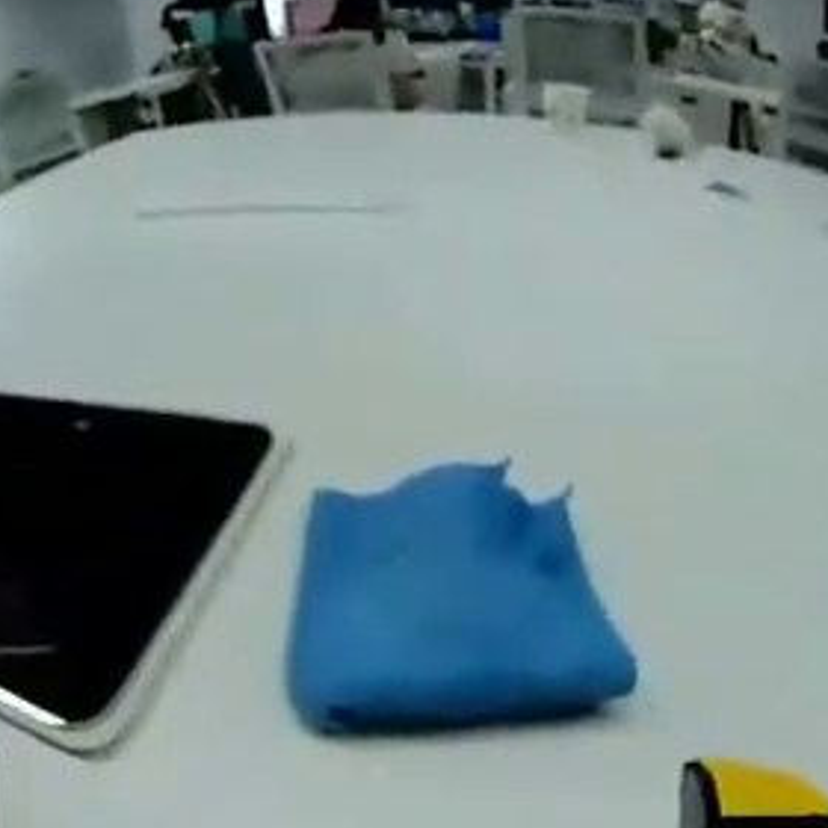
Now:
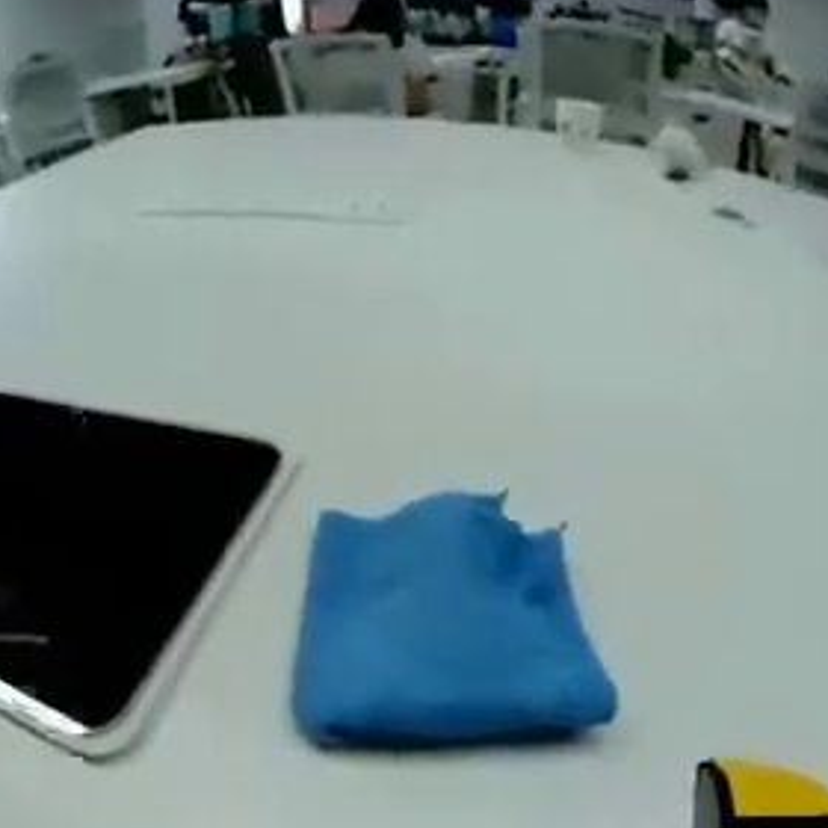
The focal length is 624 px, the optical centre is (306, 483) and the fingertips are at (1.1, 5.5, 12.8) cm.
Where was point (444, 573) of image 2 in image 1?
[447, 546]
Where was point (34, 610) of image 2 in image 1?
[25, 606]
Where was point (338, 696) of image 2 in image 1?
[338, 679]
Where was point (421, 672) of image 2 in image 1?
[425, 650]
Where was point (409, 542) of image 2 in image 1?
[409, 516]
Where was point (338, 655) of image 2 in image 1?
[337, 635]
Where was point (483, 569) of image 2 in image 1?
[488, 539]
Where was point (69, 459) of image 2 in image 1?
[58, 453]
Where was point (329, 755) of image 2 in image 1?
[331, 741]
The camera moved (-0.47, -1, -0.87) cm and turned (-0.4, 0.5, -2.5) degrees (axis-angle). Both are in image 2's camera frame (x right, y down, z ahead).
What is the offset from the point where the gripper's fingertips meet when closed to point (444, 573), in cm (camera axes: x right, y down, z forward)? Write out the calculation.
Same point in image 1: (447, 546)
Lens distortion: small
Without the rotation = (447, 546) rotated by (0.4, -0.5, 2.5) degrees = (438, 547)
Disparity in y = 547 − 573 = -26 px
Pixels from centre = 547 − 483 = 64 px
Depth = (focal length × move down − pixels from centre × move ahead) ÷ disparity = (624 × (-1) − 64 × (-0.87)) ÷ (-26) = (-624 − (-55.68)) ÷ (-26) = -568.32 ÷ (-26) = 21.9 cm
Right of the camera ≈ 5.0 cm
Down from the camera ≈ 3.2 cm
From the fingertips = (right, down, depth) − fingertips = (5.0, 3.2, 21.9) − (1.1, 5.5, 12.8) = (3.9, -2.3, 9.1) cm
Would closing now pinch that exact spot? no
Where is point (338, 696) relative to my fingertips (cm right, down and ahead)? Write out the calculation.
Same point in image 1: (338, 679)
Lens distortion: too large to triangulate
Depth by eye ≈ 18.0 cm
Right of the camera ≈ 1.0 cm
Down from the camera ≈ 6.4 cm
From the fingertips = (right, down, depth) − fingertips = (1.0, 6.4, 18.0) − (1.1, 5.5, 12.8) = (-0.1, 0.9, 5.2) cm
Would closing now pinch that exact spot? no
